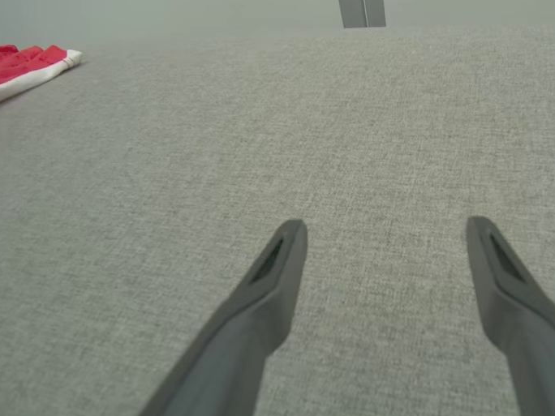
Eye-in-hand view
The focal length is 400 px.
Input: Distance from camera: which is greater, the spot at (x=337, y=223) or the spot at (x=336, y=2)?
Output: spot at (x=336, y=2)
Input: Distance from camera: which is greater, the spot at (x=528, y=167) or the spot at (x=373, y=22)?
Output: spot at (x=373, y=22)
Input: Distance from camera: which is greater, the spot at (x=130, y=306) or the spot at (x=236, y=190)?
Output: spot at (x=236, y=190)
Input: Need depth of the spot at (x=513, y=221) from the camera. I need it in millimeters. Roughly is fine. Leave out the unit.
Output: 132
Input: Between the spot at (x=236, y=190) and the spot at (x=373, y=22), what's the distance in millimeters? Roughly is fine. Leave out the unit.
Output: 534
